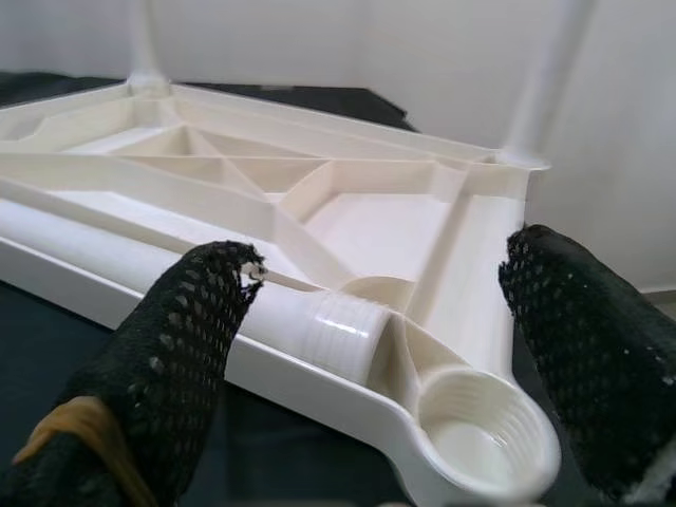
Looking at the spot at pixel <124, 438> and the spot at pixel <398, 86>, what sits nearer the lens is the spot at pixel <124, 438>.
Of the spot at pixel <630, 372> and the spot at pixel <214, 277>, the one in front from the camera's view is the spot at pixel <630, 372>.
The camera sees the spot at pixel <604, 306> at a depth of 6.7 cm.
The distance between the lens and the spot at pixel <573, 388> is 7.2 cm.
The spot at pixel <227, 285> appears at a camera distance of 8.6 cm.
